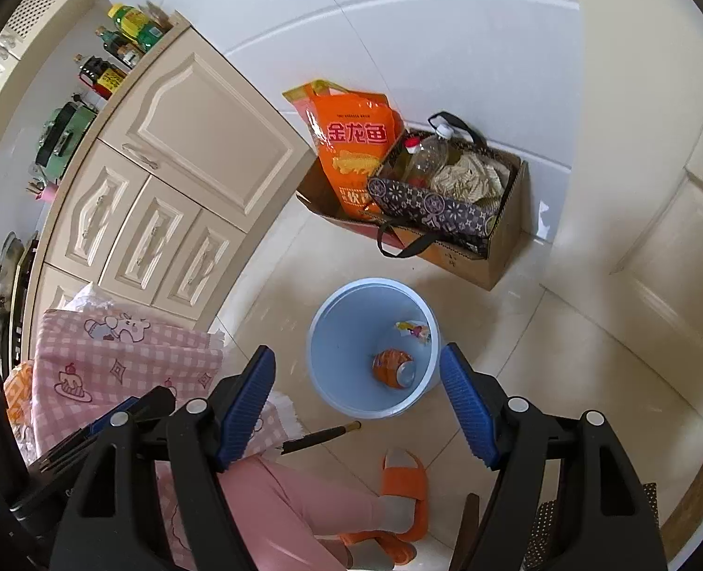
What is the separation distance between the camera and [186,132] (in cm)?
67.6

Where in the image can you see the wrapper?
(413,330)

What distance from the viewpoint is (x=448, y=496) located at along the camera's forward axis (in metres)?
0.534

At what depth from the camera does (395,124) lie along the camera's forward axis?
1.806 ft

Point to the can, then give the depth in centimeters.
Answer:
(393, 368), 66.8 centimeters

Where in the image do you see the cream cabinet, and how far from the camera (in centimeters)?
[177, 172], 72.6 centimeters

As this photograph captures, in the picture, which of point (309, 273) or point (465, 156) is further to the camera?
point (309, 273)

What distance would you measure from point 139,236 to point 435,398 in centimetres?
97.3

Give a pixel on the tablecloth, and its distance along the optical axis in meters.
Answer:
[121,355], 0.281 meters

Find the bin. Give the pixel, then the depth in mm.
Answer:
(327, 359), 571 mm

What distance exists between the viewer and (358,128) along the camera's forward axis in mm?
584

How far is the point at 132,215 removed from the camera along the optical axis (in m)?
0.676

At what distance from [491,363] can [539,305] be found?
18.2 centimetres

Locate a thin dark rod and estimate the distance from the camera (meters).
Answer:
(320, 438), 0.588 meters

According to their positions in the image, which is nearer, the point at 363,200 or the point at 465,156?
the point at 465,156

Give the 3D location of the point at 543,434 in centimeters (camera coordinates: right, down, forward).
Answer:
(5.2, 4.2, 5.8)

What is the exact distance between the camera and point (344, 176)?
0.692 m

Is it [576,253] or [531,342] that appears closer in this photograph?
[576,253]

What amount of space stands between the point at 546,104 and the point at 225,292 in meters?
1.161

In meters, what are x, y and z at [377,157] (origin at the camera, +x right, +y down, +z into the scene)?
(0.060, -0.293, 0.614)

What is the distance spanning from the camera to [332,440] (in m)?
0.719

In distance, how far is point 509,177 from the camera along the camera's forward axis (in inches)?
17.22

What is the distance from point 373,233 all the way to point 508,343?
0.462 meters
